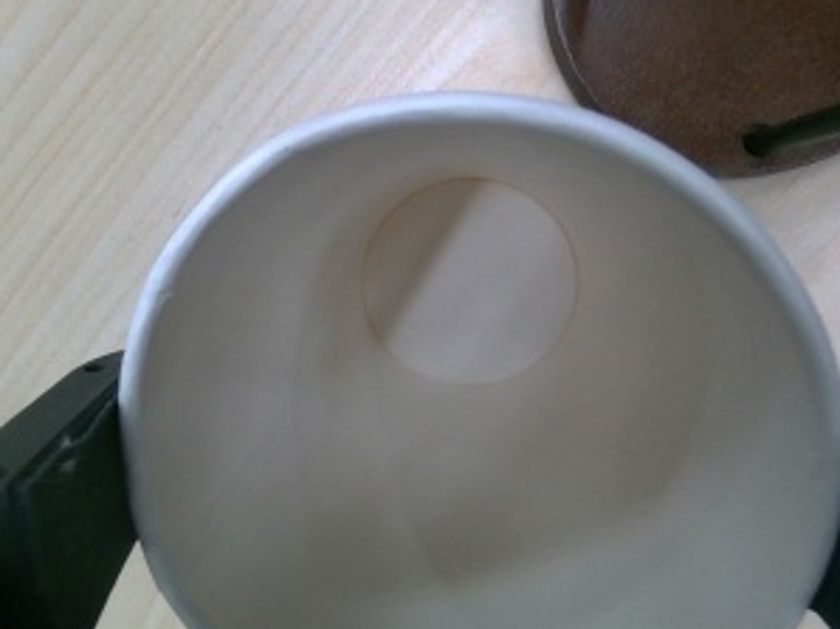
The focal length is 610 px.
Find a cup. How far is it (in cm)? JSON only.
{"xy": [480, 404], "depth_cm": 15.9}
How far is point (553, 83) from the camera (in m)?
0.175
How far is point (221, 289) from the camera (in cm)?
8.0
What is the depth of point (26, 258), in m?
0.194
